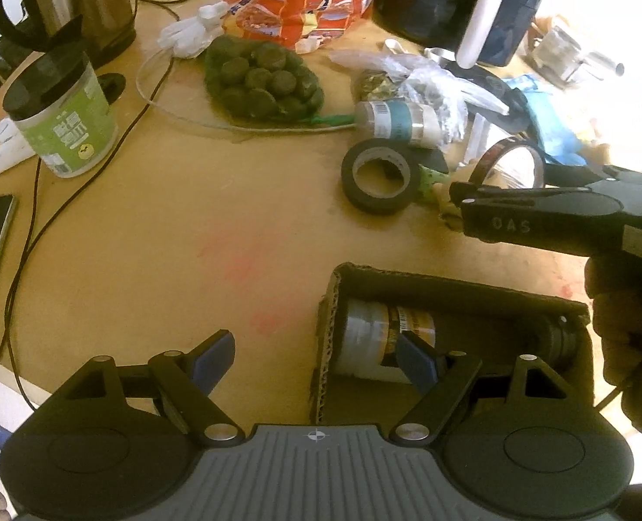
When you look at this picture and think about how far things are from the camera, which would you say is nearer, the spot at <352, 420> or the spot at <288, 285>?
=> The spot at <352, 420>
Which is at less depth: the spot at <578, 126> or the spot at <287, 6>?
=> The spot at <287, 6>
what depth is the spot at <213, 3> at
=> Approximately 16.3 in
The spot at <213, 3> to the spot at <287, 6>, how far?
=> Approximately 10.6 in
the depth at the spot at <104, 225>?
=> Approximately 10.0 in
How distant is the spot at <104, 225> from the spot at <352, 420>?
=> Approximately 10.8 in
